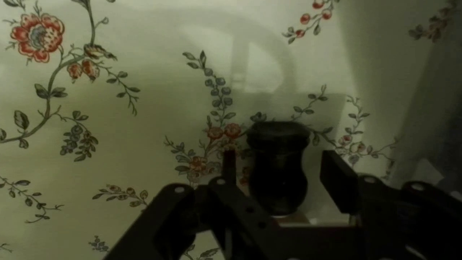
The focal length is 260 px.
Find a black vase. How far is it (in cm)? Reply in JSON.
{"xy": [278, 169], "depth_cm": 15.7}
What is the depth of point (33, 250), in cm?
18.2
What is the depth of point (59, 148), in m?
0.157
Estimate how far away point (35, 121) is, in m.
0.150
